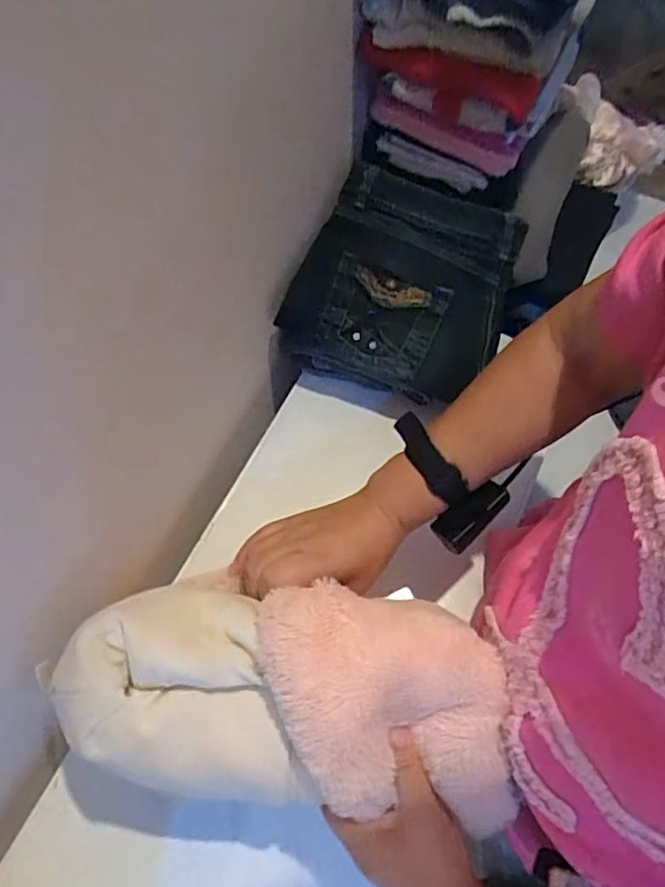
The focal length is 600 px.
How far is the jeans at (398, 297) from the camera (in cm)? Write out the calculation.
Edge pixels: (295, 272), (498, 345)
True size: about 23.8 cm
Size in pixels = sqrt((498 - 295)^2 + (345 - 272)^2) = 216 px
Depth = focal length * true size / size in pixels = 600 * 23.8 / 216 = 66.1 cm
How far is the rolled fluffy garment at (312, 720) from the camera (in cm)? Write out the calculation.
Edge pixels: (58, 661), (504, 723)
True size: about 32.7 cm
Size in pixels = sqrt((504 - 58)^2 + (723 - 661)^2) = 450 px
Depth = focal length * true size / size in pixels = 600 * 32.7 / 450 = 43.6 cm
